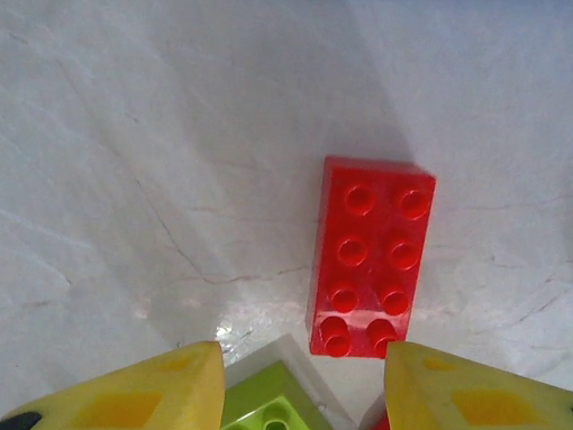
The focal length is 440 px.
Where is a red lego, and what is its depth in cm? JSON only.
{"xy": [375, 200], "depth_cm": 13.0}
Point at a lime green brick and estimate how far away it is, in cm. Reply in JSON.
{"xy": [273, 424], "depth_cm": 15.2}
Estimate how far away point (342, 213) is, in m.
0.132
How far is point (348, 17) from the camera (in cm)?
13.5
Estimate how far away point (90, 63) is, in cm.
13.3
